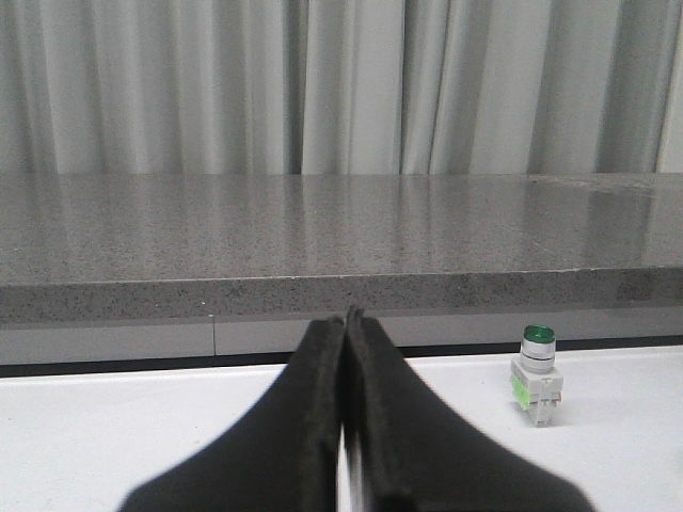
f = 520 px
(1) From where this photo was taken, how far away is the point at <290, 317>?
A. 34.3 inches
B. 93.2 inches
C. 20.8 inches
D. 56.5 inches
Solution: C.
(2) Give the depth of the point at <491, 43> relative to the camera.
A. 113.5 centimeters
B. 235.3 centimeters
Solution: A.
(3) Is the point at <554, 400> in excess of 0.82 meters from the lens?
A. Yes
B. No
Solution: B.
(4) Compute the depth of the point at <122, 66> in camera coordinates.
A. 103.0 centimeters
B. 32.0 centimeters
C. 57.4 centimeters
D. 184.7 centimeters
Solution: A.
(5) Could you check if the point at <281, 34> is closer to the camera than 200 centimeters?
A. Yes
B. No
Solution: A.
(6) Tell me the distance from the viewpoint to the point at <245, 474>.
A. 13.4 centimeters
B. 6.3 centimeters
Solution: B.
